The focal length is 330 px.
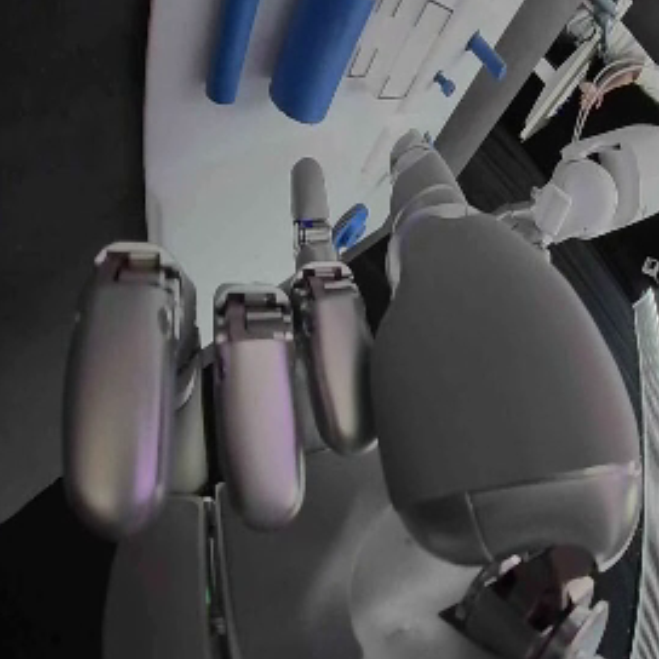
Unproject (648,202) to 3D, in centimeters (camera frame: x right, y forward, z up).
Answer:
(41.4, 27.6, 11.4)

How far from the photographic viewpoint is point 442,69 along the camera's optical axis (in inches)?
9.32

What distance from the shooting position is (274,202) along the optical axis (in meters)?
0.239

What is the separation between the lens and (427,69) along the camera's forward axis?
0.219m

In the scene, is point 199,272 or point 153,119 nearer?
point 153,119

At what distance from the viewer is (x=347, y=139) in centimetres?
24.1

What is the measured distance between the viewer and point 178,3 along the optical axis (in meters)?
0.085

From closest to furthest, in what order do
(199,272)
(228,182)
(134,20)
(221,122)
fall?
(134,20)
(221,122)
(228,182)
(199,272)

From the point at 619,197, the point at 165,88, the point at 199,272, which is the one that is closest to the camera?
the point at 165,88

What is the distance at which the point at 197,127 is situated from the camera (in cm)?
13.8

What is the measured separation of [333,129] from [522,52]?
1.370 feet

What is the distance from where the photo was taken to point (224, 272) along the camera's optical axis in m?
0.265

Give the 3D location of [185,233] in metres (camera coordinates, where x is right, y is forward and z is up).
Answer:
(-0.092, 0.193, 0.045)

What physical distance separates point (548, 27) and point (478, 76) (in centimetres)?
23.1

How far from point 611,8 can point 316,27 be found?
54.30 inches

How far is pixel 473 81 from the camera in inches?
13.52

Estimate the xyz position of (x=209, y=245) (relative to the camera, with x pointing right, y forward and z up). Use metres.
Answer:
(-0.086, 0.222, 0.045)

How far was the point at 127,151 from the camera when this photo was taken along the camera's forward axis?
124 mm

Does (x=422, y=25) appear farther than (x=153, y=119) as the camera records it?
Yes

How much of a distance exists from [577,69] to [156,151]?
1729 mm

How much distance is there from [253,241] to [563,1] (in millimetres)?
563

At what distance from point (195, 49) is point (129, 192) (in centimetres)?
6.8

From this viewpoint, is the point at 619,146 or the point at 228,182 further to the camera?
the point at 619,146
